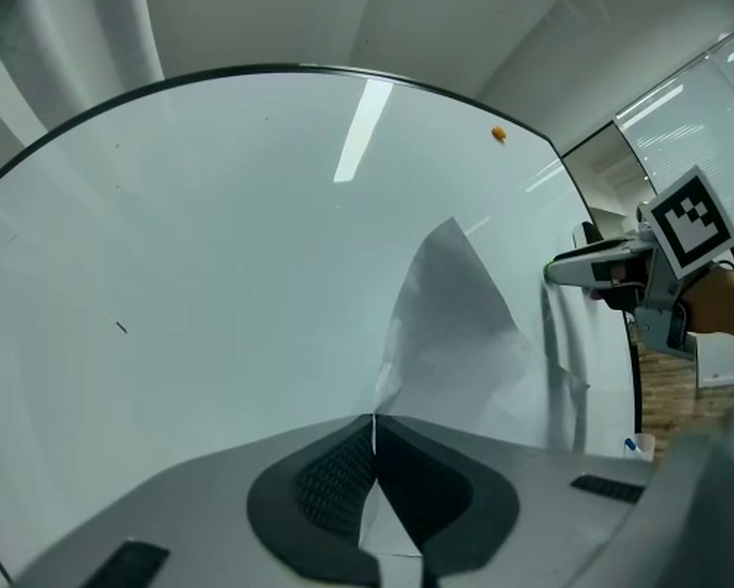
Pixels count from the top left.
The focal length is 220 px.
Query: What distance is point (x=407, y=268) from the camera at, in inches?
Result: ~6.4 inches.
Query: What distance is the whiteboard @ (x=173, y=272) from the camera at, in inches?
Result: ~4.4 inches.
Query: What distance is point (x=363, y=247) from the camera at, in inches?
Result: ~6.1 inches.
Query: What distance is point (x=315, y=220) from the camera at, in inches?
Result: ~5.9 inches.
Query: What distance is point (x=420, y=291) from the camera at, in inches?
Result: ~6.3 inches.
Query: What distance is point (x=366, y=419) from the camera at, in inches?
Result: ~3.8 inches.
